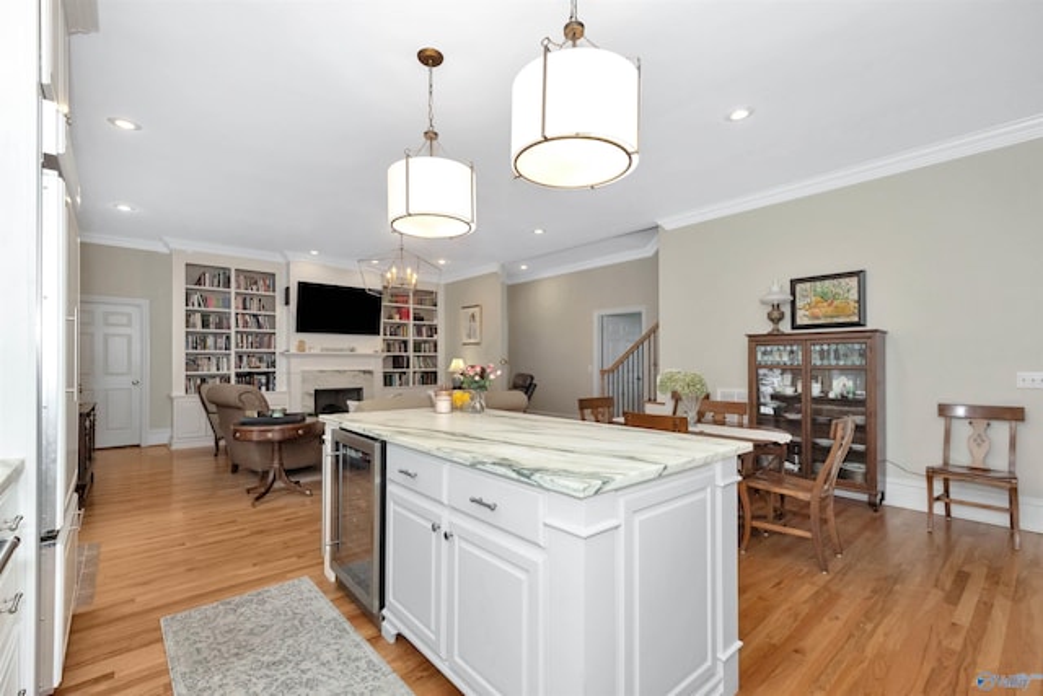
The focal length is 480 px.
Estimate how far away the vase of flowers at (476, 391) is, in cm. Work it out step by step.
Opposite edges: (479, 364), (479, 412)
Real span ≈ 28.7 cm
Apparent span = 412 − 364 = 48 px
Depth = focal length × real span ÷ apparent span = 480 × 28.7 ÷ 48 = 287.0 cm
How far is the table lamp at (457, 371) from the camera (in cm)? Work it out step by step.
Opposite edges: (458, 357), (455, 389)
Real span ≈ 19.5 cm
Apparent span = √((458 − 455)² + (389 − 357)²) = 32 px
Depth = focal length × real span ÷ apparent span = 480 × 19.5 ÷ 32 = 292.5 cm
